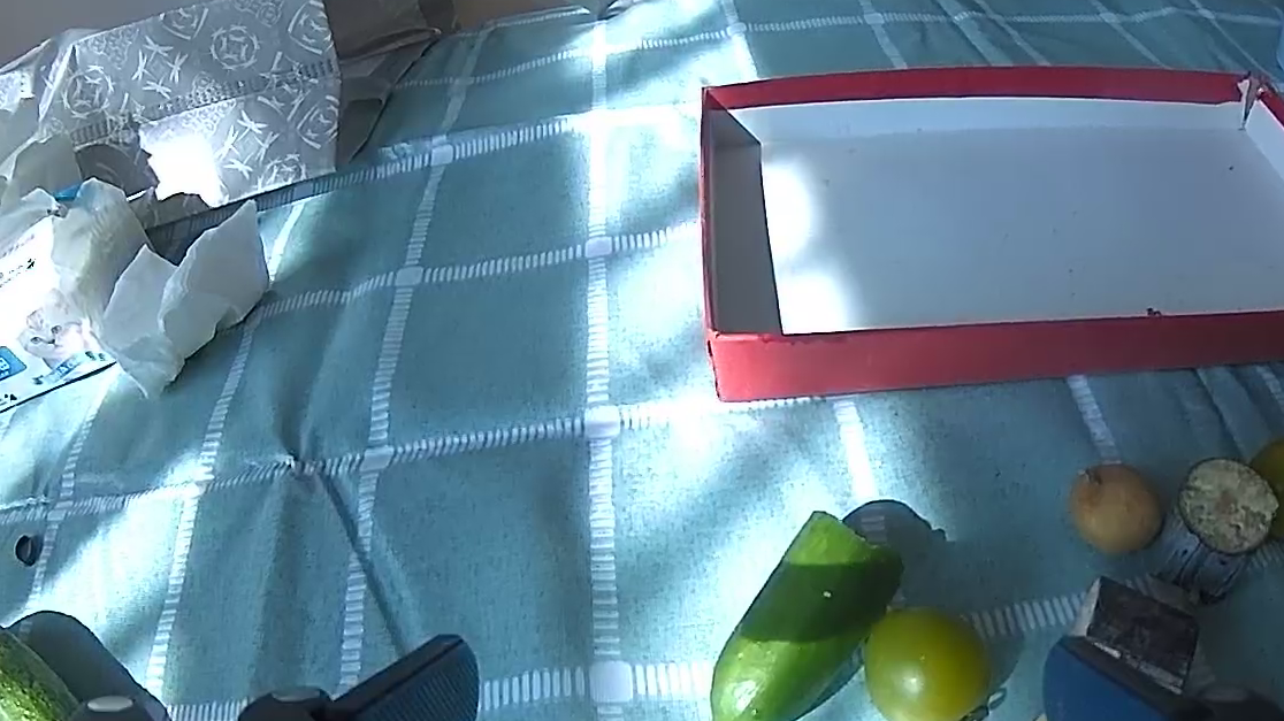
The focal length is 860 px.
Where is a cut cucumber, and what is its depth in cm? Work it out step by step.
Pixel: (794, 630)
Edges: (748, 609), (851, 672)
Apparent size = √((851 − 748)² + (672 − 609)²) = 121 px
True size ≈ 3.4 cm
Depth = focal length × true size ÷ apparent size = 860 × 3.4 ÷ 121 = 24.2 cm
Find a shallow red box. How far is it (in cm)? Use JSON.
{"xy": [1065, 354], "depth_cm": 29.6}
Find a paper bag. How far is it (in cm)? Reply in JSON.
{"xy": [213, 74], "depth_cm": 38.7}
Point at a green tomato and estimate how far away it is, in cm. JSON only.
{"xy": [925, 668], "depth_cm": 21.8}
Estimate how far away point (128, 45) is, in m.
0.359
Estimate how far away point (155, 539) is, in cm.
28.6
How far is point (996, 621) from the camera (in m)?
0.253
